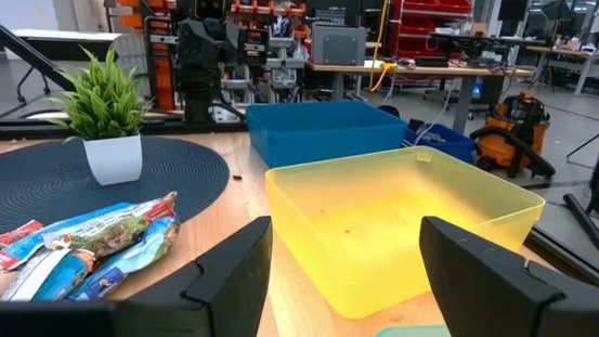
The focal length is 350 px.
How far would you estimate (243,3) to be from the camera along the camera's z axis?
2117mm

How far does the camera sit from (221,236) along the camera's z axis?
1.271 ft

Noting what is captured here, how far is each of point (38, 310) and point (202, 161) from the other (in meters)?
0.550

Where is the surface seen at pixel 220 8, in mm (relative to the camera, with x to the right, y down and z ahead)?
(-121, -246, 540)

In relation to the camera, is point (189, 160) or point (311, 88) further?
point (311, 88)

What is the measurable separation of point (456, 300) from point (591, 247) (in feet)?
7.618

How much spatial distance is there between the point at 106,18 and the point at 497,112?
4.982m

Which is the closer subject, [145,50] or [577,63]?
[145,50]

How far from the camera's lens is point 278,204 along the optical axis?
14.29 inches

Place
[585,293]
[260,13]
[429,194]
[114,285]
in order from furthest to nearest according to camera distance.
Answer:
[260,13]
[429,194]
[114,285]
[585,293]

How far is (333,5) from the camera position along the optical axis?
3.892 meters

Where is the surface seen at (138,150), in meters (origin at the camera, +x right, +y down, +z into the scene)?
(-0.216, -0.025, 0.477)

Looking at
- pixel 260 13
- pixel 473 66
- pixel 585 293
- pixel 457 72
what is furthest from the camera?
pixel 473 66

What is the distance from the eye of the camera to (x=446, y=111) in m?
3.750

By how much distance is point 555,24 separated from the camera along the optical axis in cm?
478.3

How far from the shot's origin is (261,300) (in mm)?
91

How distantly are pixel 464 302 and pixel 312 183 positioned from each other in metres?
0.350

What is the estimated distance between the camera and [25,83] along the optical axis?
3.970 m

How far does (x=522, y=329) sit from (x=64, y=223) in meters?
0.376

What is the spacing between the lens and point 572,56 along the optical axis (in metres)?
5.119

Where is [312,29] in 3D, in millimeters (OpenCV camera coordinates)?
(85, -891, 2247)

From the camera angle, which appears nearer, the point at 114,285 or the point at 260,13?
the point at 114,285

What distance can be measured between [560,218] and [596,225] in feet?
0.751
